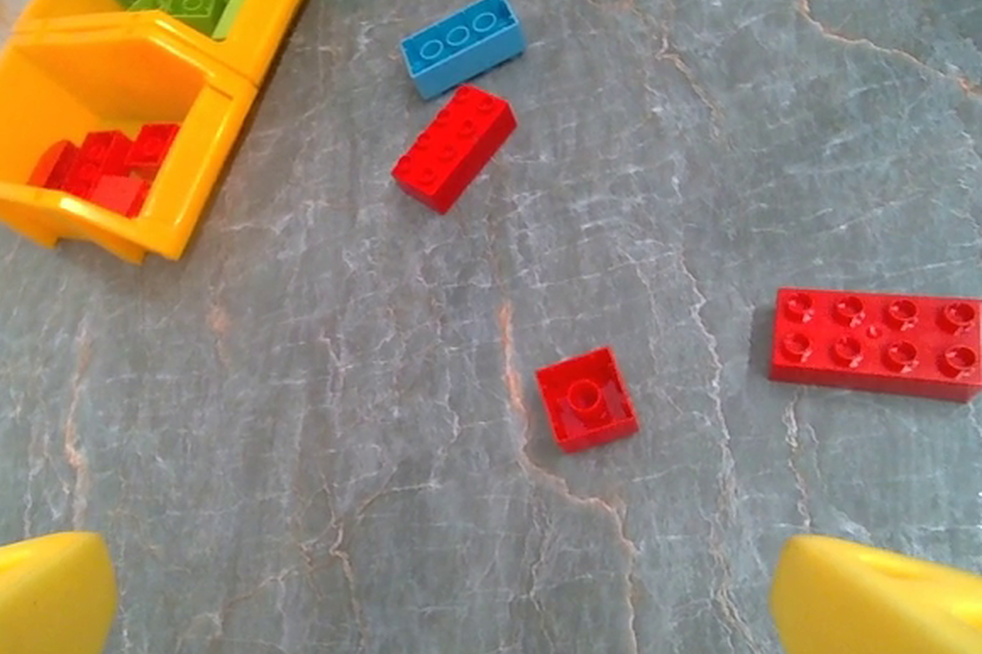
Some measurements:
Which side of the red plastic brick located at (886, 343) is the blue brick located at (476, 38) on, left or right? left
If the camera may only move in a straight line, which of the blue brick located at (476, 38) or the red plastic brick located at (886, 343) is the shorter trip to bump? the red plastic brick
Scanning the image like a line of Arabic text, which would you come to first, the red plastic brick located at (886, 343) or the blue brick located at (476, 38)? the red plastic brick
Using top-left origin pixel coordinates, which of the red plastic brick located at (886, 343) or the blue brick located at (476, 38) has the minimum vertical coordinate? the blue brick
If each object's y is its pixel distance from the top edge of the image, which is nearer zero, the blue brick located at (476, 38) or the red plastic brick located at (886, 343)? the blue brick
